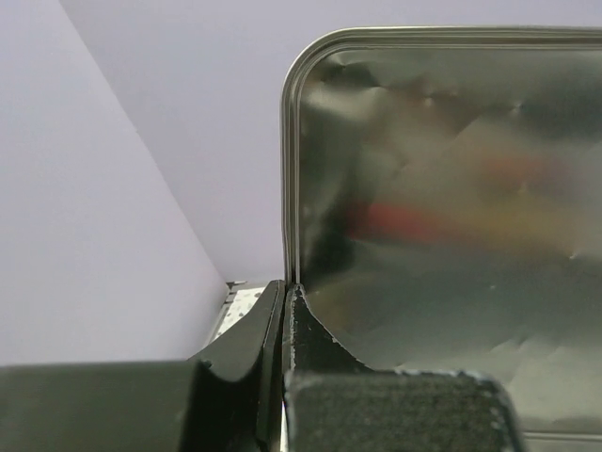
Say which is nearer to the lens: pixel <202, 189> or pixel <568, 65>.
Looks like pixel <568, 65>.
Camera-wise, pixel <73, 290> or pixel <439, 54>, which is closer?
pixel <439, 54>
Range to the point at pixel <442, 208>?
13.9 centimeters.
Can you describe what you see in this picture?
Dark gripper fingers are in front of a dented, shiny metal panel with a rounded corner and ridged rim, with pale plain surfaces behind it.
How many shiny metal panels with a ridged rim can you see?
Just one.
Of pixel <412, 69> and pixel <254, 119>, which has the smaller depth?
Pixel <412, 69> is the nearer one.
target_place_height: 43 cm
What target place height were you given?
The target place height is 43 cm.
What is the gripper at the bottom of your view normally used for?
It is normally used for grasping and holding objects.
